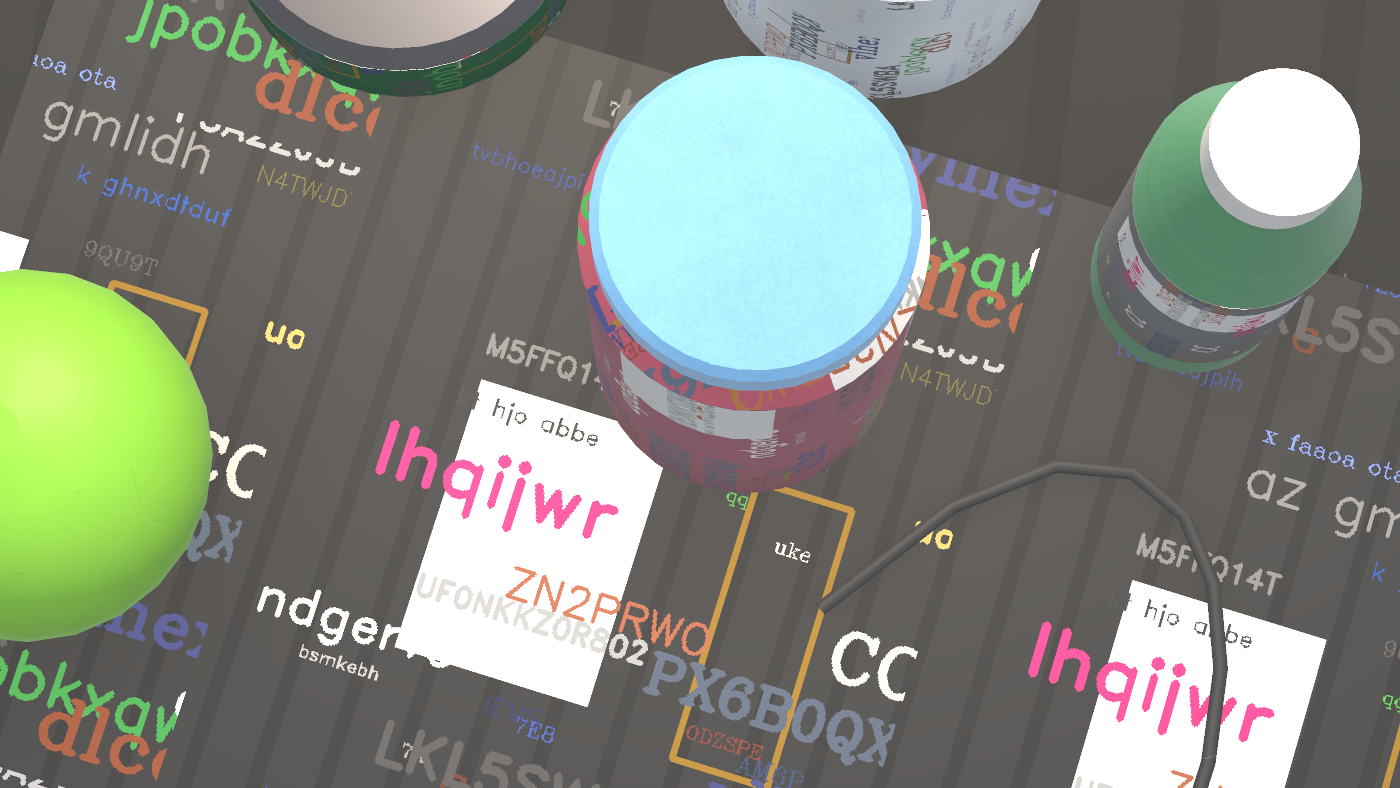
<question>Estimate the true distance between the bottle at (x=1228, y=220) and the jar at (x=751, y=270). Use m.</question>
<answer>0.103m</answer>
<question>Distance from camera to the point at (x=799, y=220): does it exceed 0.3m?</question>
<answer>yes</answer>
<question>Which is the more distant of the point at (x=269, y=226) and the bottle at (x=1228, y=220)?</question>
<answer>the point at (x=269, y=226)</answer>
